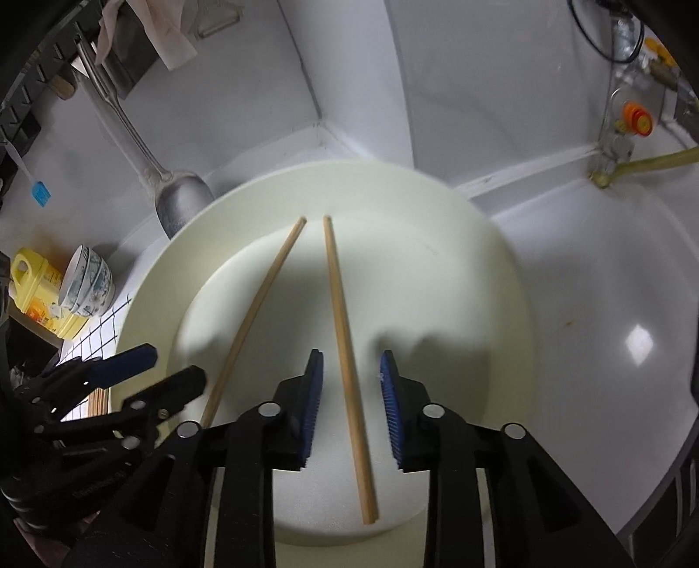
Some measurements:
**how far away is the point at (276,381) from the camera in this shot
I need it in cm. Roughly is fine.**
about 17 cm

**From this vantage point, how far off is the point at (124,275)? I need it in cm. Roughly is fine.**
about 36 cm

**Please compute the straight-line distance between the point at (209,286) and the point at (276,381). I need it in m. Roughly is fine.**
about 0.13 m

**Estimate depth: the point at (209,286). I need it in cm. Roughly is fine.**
about 24 cm

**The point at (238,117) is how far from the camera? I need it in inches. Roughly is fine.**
about 12 in

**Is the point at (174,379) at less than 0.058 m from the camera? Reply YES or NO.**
NO

